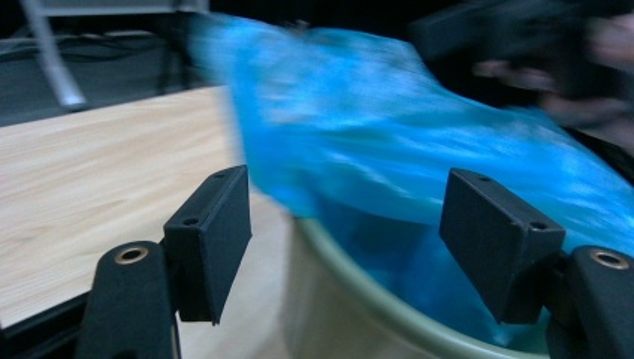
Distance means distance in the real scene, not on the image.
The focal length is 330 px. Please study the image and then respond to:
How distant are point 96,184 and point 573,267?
0.448 m

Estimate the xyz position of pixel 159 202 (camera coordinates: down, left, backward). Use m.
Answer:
(0.027, 0.187, -0.383)

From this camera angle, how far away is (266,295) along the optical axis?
32.8 centimetres

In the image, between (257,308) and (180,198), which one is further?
(180,198)

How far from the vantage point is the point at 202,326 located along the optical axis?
293mm

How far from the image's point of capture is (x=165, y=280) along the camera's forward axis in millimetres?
58

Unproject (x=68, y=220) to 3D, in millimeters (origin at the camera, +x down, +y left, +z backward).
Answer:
(43, 265, -342)

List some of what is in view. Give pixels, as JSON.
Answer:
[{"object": "bag", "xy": [417, 150]}]

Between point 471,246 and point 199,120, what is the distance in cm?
49.9

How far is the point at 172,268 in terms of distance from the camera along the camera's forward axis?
68 mm

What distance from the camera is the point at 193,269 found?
69 millimetres

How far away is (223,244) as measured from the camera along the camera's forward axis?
78 mm

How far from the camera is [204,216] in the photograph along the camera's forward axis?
71 millimetres

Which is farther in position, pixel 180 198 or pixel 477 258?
pixel 180 198

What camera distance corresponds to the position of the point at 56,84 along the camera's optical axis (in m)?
1.453

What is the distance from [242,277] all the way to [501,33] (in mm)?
300

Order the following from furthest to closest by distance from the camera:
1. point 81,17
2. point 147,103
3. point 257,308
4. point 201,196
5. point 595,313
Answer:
point 81,17 → point 147,103 → point 257,308 → point 201,196 → point 595,313

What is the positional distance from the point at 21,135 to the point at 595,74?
59.5cm
